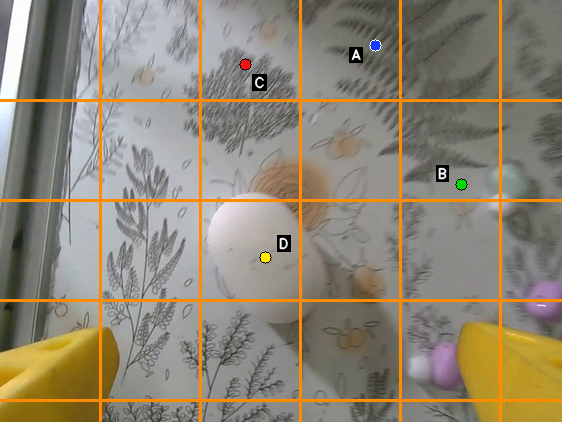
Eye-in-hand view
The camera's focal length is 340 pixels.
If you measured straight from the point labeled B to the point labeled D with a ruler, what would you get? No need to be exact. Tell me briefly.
~117 mm

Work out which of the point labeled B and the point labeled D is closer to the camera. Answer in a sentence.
The point labeled D is closest.

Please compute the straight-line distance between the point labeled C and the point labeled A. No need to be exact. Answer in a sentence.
I'd say 76 mm.

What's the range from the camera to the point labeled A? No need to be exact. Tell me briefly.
About 197 mm.

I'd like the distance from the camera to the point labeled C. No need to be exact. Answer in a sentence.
It's roughly 188 mm from the lens.

